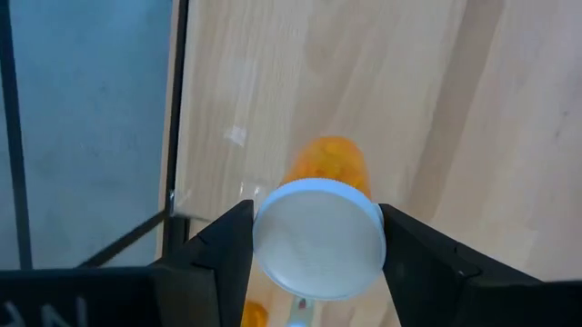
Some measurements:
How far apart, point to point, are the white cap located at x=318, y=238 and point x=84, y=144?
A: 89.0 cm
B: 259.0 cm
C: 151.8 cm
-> C
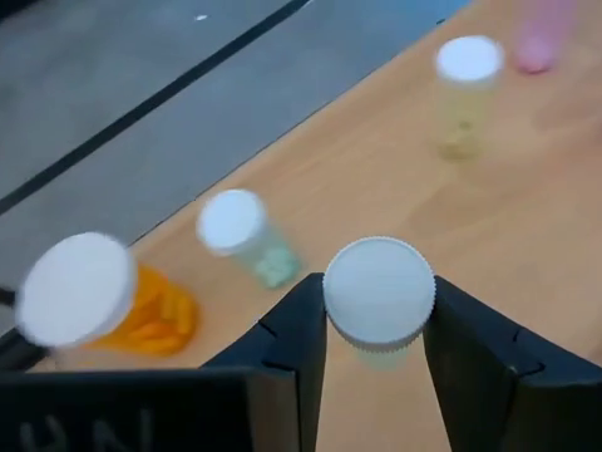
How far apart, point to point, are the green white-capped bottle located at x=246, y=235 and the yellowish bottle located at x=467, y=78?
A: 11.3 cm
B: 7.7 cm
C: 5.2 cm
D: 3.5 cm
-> A
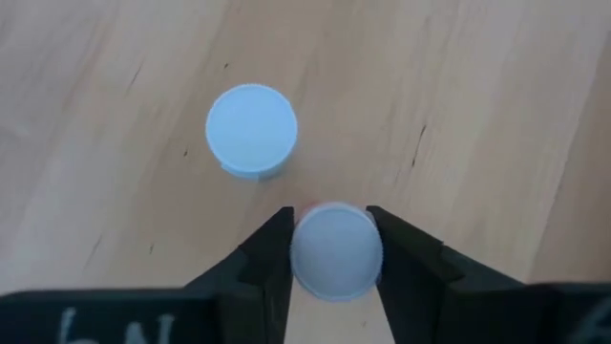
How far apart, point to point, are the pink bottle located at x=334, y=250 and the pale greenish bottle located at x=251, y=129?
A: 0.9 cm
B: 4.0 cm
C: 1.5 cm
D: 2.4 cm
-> B
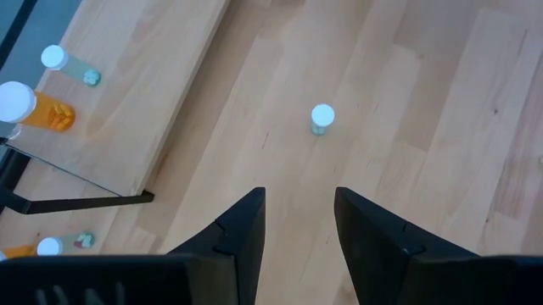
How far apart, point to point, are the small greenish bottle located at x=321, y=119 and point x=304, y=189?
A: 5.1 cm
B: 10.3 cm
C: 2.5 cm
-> B
